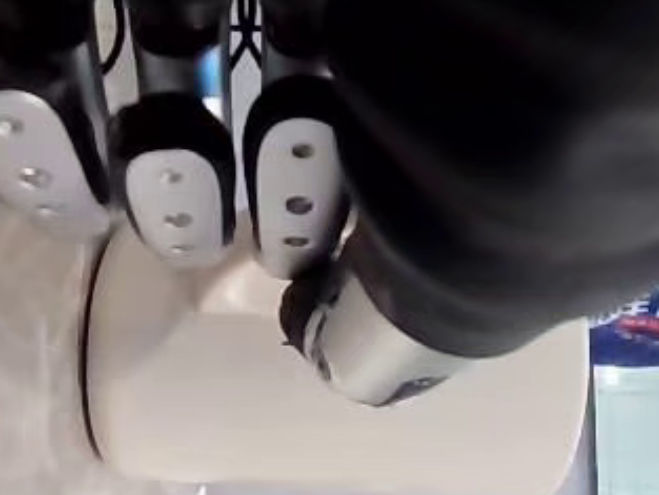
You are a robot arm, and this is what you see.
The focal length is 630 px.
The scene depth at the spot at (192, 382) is 171 millimeters.
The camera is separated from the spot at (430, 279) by 79 millimeters.
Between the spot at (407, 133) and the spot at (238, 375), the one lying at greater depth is the spot at (238, 375).
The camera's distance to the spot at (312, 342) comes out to 120 millimeters.
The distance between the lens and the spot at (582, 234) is 65 millimeters.
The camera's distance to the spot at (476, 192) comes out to 66 millimeters.
